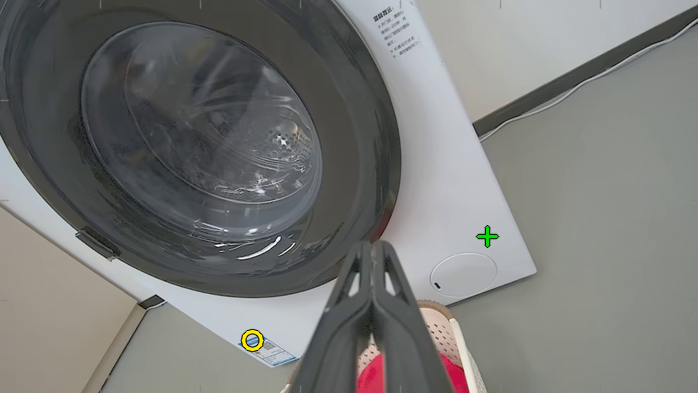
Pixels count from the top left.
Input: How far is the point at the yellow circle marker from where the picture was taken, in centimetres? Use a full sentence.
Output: From the viewpoint of this photo, the point at the yellow circle marker is 69.3 cm away.
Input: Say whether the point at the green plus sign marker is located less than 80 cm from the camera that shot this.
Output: Yes
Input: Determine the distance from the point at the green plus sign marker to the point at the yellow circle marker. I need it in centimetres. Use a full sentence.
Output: A straight line from the point at the green plus sign marker to the point at the yellow circle marker would be 50.1 cm long.
